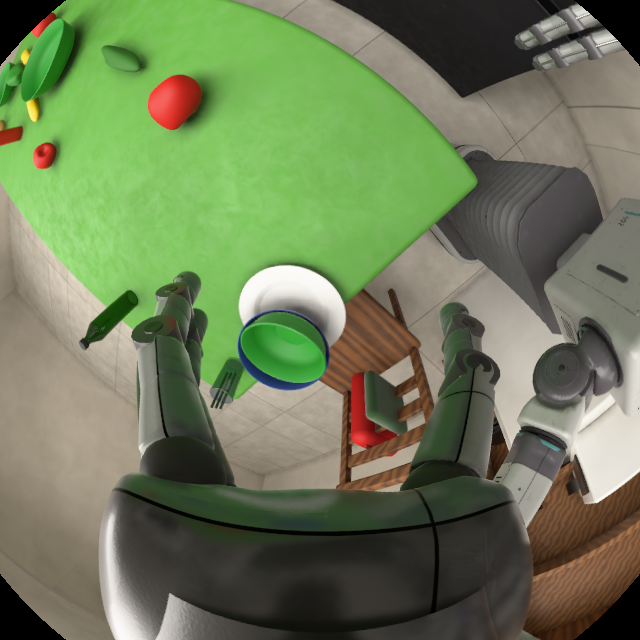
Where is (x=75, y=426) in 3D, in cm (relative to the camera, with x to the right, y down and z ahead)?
(-326.6, 142.2, 189.1)

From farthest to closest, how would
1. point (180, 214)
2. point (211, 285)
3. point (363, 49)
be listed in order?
point (363, 49), point (211, 285), point (180, 214)

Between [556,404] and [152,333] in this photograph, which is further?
[556,404]

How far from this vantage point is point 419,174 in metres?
0.385

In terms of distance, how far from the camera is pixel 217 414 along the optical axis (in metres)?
2.438

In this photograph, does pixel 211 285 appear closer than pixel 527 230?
No

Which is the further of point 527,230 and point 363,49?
point 363,49

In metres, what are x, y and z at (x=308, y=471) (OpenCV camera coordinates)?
(-0.150, 1.982, 2.802)

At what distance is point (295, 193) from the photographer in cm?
43.3

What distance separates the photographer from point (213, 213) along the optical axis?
18.26 inches

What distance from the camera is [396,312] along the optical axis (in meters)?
1.204

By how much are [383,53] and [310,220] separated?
1146 millimetres

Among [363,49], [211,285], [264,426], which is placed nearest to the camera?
[211,285]

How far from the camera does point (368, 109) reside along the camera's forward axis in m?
0.324

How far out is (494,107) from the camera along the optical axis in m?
0.702

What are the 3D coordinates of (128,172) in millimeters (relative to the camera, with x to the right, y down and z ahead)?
(-471, -363, 397)

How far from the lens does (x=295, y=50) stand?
25.6 centimetres

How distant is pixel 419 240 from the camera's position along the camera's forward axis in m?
1.218

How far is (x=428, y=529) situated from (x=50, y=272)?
3471 mm

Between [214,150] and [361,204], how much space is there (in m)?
0.321

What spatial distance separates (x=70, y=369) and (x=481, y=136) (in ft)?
16.369

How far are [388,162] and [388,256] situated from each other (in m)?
0.194

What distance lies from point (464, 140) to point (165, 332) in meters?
1.443
